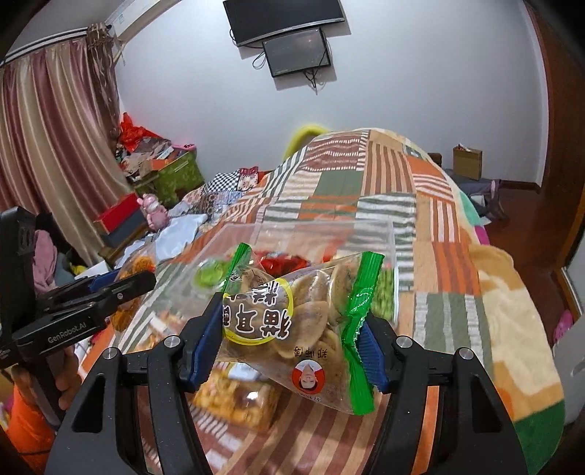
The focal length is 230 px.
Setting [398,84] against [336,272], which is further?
[398,84]

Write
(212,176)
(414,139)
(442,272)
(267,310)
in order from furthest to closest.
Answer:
(212,176)
(414,139)
(442,272)
(267,310)

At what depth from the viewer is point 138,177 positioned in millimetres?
1427

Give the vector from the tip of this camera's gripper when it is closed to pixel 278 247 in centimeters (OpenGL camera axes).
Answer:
(-1.4, 2.7, -28.2)

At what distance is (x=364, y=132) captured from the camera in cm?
64.6

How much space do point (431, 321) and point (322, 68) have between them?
1.539m

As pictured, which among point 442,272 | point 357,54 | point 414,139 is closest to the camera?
point 442,272

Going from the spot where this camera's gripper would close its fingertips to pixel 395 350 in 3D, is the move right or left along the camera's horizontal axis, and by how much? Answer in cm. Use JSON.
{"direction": "right", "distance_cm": 3.9}

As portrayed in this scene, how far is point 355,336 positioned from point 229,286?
0.214 ft

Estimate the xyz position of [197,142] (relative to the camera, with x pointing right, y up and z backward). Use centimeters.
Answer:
(-75.0, 85.3, -168.8)

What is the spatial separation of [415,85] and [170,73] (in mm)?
1855

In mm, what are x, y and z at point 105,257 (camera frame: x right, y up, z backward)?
(-971, -82, -931)

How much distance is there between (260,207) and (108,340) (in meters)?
0.430

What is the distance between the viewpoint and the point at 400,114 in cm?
120.3

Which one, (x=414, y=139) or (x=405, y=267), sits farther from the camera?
(x=414, y=139)

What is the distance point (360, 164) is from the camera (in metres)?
0.541

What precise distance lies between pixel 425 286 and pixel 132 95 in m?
2.484

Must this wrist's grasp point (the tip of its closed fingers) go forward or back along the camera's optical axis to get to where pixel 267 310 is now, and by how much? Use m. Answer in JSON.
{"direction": "back", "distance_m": 0.031}

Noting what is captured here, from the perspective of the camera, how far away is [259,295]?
0.103m

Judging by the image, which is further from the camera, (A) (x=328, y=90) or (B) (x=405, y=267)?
(A) (x=328, y=90)

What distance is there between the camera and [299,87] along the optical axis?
1264 mm

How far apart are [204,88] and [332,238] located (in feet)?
5.525

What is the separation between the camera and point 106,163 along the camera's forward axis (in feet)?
4.278

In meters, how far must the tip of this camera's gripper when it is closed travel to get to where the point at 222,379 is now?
0.124

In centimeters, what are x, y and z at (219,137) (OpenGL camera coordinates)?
(-53.7, 84.3, -163.1)

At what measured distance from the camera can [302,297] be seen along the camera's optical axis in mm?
99

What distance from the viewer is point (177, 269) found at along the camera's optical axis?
423 mm
